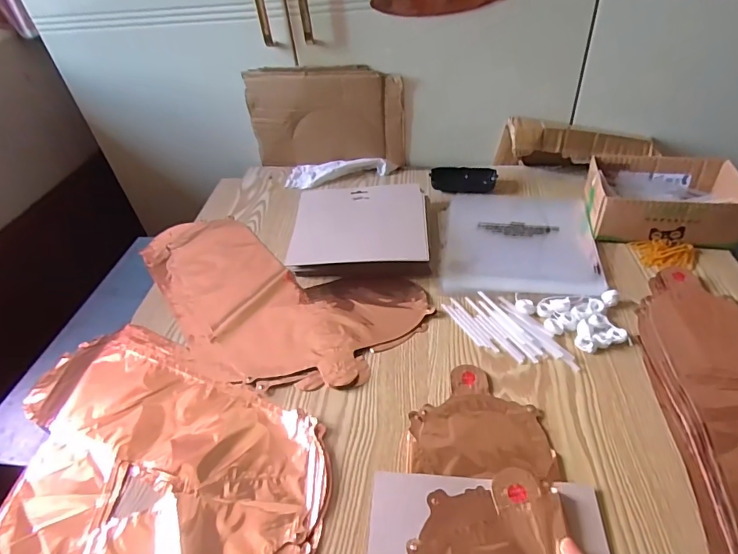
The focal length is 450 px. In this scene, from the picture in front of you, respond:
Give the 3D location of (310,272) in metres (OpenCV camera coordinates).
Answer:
(-0.085, -0.006, 0.646)

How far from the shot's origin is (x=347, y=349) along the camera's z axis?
1.748 feet

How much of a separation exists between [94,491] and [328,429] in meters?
0.231

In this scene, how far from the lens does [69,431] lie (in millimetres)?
489

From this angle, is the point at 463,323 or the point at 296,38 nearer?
the point at 463,323

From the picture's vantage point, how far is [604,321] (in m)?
0.523

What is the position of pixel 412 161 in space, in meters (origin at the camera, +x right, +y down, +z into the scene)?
(0.082, -0.221, 0.849)

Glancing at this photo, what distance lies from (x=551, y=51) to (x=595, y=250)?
0.343 m

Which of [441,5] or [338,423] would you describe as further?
[441,5]

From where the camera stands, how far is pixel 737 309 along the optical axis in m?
0.525

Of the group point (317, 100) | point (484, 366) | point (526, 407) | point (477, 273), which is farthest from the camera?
point (317, 100)

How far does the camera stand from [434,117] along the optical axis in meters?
0.795

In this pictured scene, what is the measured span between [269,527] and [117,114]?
891mm

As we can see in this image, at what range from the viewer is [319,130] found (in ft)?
2.733

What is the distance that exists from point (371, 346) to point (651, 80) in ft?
2.092

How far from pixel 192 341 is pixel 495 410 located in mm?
381

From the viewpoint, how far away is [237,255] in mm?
700

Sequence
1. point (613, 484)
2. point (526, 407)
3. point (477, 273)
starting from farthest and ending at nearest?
point (477, 273) → point (526, 407) → point (613, 484)

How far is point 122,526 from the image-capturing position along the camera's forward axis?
0.408 m

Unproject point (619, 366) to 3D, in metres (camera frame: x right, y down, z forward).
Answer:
(0.274, 0.098, 0.487)

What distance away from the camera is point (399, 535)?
0.372 m

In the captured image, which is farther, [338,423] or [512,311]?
[512,311]

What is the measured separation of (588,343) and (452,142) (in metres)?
0.464
